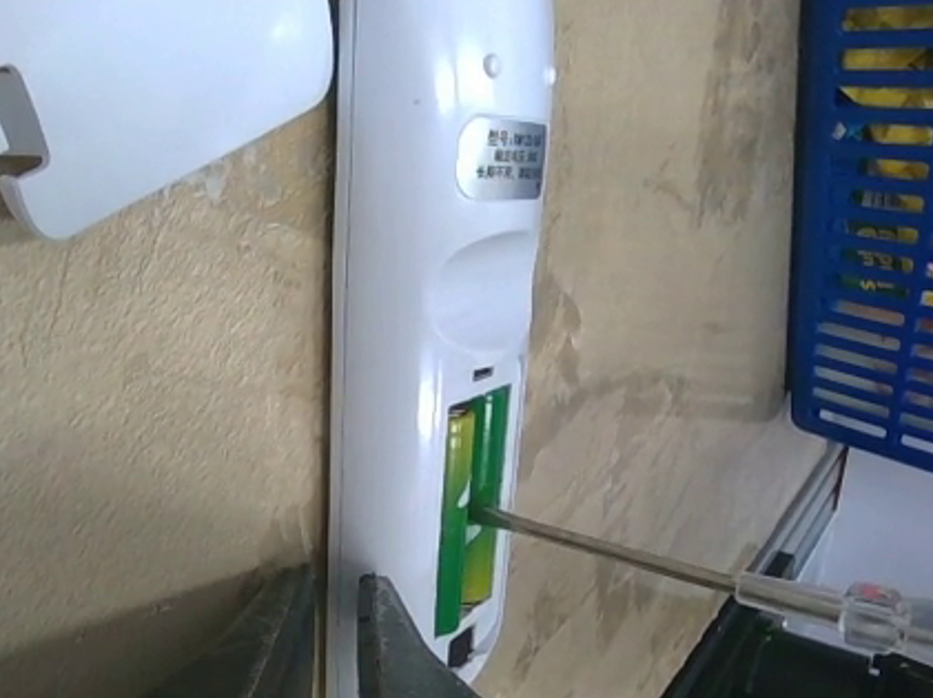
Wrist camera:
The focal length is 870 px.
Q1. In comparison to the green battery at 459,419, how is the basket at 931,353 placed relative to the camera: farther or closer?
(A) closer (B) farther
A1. B

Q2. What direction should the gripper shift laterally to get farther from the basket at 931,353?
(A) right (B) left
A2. B

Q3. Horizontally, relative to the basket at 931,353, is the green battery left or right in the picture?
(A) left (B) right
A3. A

